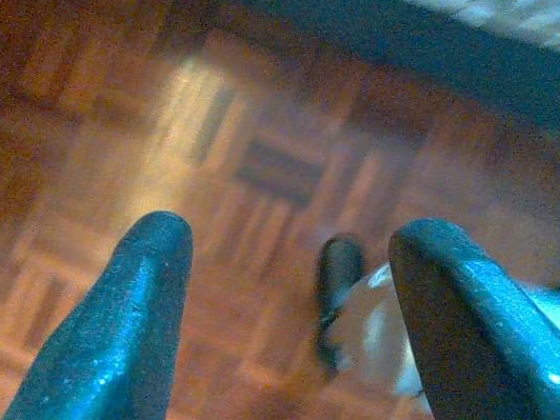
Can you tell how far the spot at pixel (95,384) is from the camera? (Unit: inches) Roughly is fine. 2 inches
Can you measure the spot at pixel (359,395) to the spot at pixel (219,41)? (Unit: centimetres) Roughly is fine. 61 centimetres
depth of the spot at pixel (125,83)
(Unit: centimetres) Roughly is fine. 67 centimetres
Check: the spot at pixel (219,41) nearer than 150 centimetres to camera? yes
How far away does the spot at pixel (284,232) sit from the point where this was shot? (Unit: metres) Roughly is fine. 0.68 metres
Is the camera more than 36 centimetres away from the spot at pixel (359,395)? yes
